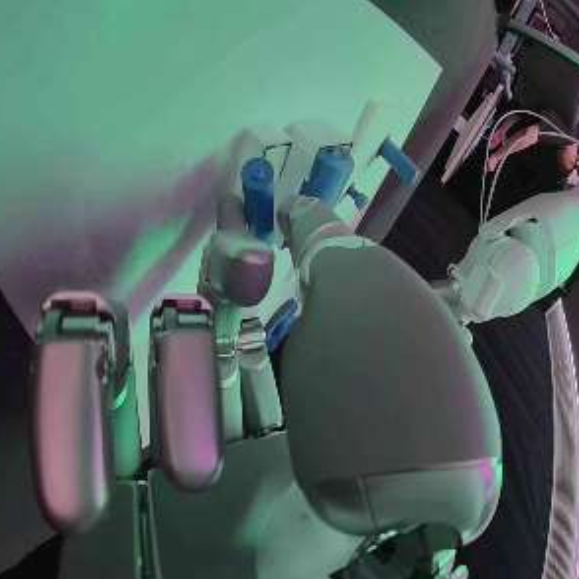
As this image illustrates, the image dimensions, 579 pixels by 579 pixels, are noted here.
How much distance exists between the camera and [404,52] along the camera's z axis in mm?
163

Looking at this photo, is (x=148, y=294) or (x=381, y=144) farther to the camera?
(x=381, y=144)

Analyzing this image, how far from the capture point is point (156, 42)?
60mm

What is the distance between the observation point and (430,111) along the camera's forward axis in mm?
319

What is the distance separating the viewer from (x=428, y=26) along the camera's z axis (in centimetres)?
16.5

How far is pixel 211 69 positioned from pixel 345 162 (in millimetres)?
87

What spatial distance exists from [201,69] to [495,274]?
367mm

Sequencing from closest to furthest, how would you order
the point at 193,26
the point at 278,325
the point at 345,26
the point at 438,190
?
1. the point at 193,26
2. the point at 345,26
3. the point at 278,325
4. the point at 438,190

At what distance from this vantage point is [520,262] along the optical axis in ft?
0.88

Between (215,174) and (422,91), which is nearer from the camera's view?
(215,174)

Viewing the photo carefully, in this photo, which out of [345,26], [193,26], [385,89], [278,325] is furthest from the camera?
[278,325]

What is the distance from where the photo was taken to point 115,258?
98 mm

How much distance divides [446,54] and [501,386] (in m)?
1.78

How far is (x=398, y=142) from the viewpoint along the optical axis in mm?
276

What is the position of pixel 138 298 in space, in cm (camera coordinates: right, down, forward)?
(-7.8, 0.4, 12.5)

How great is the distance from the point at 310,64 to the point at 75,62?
0.333 ft

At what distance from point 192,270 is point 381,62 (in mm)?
168

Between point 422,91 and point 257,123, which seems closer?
point 257,123

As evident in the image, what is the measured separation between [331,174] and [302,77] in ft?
0.14

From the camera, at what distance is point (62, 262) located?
0.08 m

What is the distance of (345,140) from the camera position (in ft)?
0.48

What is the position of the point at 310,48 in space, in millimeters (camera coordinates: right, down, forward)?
(10, -90, 104)

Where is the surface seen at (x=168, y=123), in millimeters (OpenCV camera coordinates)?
(-43, -47, 81)
